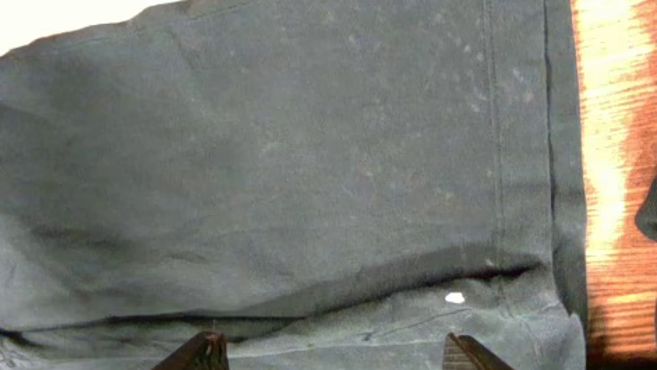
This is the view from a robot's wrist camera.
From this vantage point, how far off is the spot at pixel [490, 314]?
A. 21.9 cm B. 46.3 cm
A
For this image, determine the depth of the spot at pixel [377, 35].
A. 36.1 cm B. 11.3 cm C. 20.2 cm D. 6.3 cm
C
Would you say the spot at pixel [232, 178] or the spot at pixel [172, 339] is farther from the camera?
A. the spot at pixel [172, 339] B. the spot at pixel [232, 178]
A
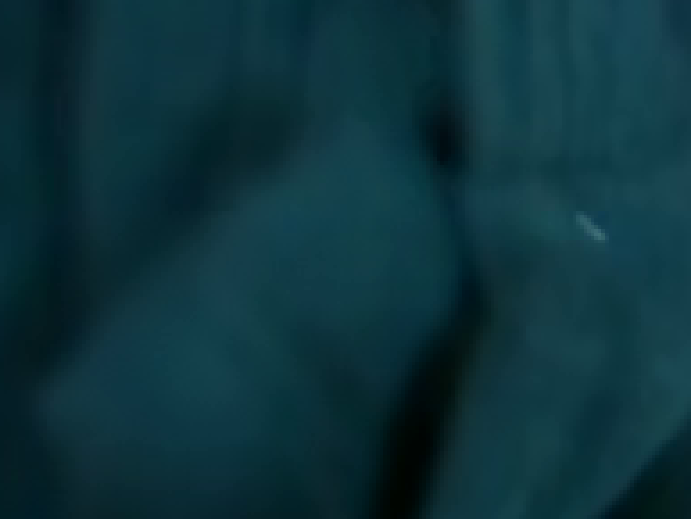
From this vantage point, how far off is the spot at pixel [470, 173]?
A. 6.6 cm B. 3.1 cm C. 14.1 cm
C
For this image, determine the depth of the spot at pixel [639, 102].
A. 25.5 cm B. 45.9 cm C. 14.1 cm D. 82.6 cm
C
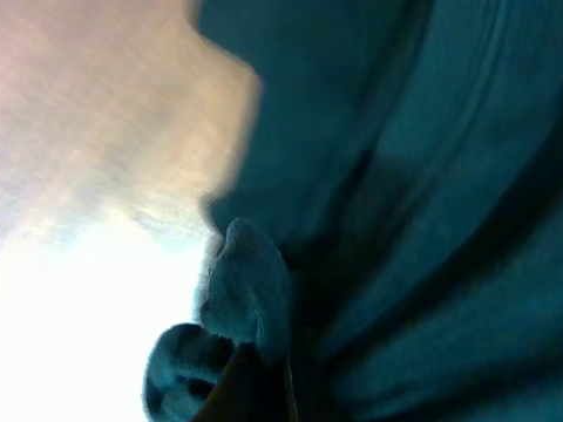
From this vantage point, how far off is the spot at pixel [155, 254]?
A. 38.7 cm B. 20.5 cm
B
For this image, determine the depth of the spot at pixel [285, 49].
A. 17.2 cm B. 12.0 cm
A
